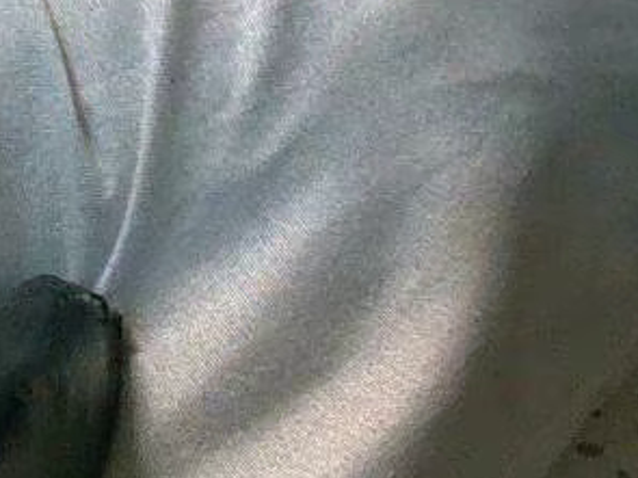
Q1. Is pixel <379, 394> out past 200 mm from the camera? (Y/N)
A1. N

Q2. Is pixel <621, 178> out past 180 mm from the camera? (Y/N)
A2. N

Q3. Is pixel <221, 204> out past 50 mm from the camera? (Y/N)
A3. Y

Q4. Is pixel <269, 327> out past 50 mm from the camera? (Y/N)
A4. Y

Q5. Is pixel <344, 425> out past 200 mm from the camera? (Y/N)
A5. N

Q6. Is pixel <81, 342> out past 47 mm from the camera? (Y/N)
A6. Y

